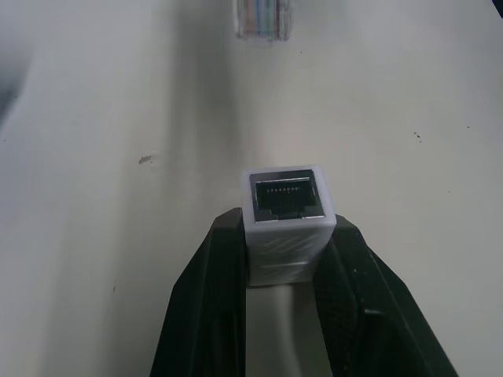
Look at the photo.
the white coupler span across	2 cm
